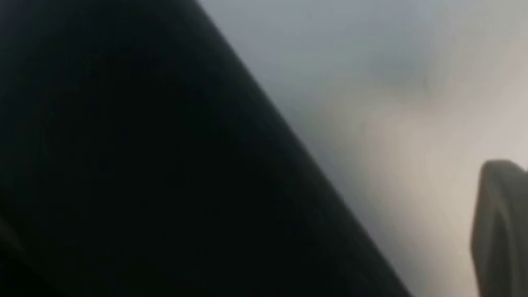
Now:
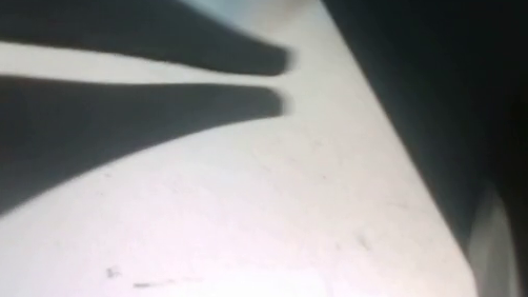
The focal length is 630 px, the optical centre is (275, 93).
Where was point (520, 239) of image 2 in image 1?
on the gripper
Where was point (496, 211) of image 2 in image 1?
on the gripper
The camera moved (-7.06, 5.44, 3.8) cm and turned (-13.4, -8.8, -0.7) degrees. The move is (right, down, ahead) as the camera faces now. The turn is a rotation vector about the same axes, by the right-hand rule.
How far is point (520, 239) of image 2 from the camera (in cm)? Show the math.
Same point in image 1: it moves with the camera, so can't triangulate
Estimated depth ≈ 9.0 cm
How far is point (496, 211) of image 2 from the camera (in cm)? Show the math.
Same point in image 1: it moves with the camera, so can't triangulate
Estimated depth ≈ 10.2 cm
